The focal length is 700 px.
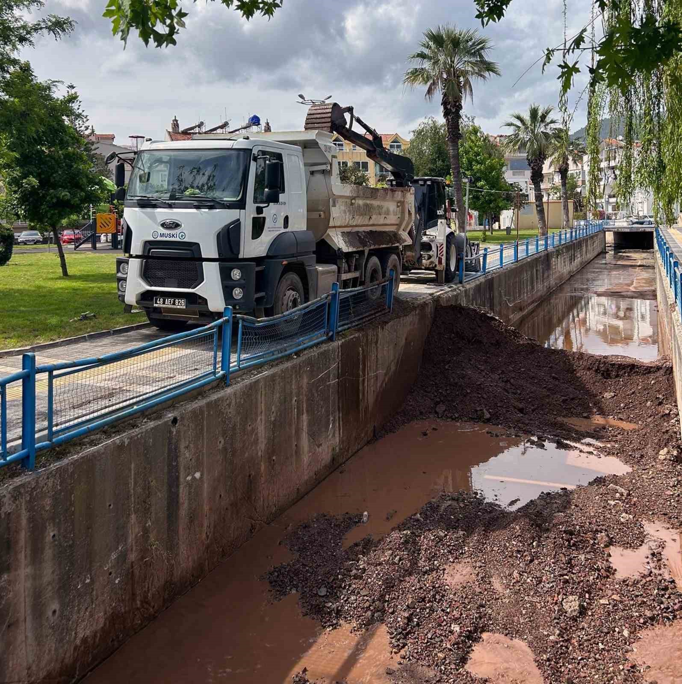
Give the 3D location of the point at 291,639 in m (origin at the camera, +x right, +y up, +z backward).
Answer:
(-0.44, -2.66, -6.21)

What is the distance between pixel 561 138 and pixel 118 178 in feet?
20.3

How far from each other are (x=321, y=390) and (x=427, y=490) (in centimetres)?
198

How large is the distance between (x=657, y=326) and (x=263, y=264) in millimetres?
17677

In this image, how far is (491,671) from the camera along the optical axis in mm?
5629

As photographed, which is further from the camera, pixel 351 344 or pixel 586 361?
pixel 586 361

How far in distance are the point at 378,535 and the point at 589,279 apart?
33.1m

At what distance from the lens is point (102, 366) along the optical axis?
588 cm

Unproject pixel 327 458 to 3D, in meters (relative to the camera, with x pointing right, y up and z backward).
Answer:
(-0.19, -1.64, -9.81)

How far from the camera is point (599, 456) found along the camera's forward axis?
10.4 m

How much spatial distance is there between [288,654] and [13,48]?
13.1 metres

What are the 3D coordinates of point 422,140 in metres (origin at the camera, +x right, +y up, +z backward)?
(6.44, 15.97, -55.06)

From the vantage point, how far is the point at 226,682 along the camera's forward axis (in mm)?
5664

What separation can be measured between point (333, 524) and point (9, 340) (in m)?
5.59

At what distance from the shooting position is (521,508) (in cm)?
849

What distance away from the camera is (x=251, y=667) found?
5.86m

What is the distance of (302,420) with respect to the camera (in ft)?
29.7

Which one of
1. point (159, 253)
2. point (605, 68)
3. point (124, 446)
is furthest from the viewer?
point (159, 253)

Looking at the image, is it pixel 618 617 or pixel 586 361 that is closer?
pixel 618 617

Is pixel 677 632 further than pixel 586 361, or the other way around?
pixel 586 361

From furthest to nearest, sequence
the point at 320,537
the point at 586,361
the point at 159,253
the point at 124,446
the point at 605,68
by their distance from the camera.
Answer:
the point at 586,361
the point at 159,253
the point at 320,537
the point at 124,446
the point at 605,68

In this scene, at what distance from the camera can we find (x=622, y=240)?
192ft

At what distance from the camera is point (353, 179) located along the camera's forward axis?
4478 centimetres
